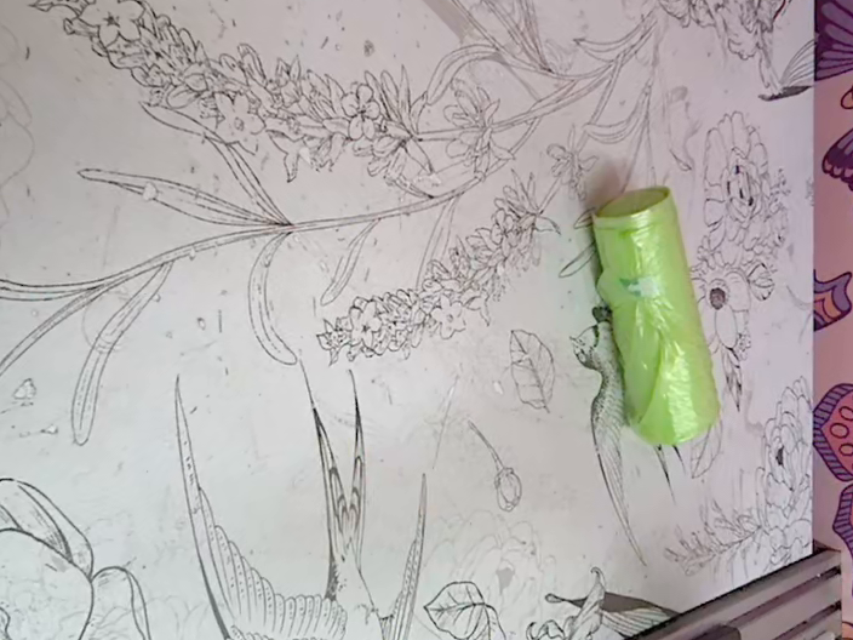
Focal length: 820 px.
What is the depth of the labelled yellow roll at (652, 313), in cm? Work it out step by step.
Physical size ≈ 14.0 cm
Opposite edges: (625, 195), (682, 442)
Size in the image = √((682 - 625)² + (442 - 195)²) = 253 px
Distance = focal length × physical size / size in the image = 820 × 14.0 / 253 = 45.4 cm
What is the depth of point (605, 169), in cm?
47.9
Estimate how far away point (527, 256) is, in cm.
43.0
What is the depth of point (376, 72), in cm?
35.6
